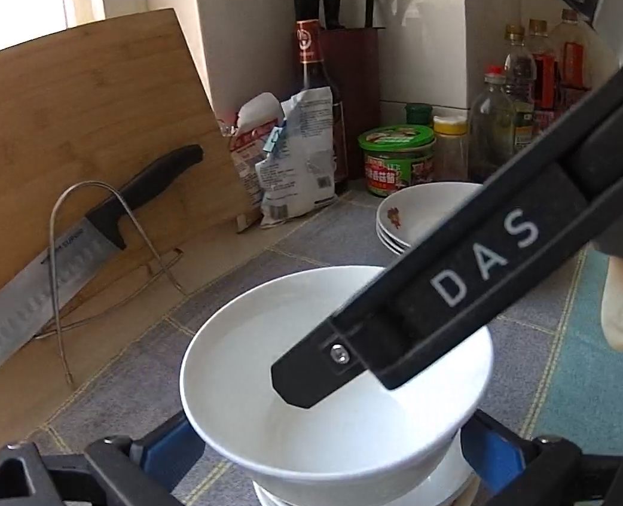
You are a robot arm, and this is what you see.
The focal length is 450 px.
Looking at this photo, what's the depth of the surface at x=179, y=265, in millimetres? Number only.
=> 487
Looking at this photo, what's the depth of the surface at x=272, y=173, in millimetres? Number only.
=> 524
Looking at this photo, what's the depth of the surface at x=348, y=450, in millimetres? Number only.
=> 152
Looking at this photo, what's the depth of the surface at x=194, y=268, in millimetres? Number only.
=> 476
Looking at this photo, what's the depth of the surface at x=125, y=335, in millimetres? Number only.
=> 378
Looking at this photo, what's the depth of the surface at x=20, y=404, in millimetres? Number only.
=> 311
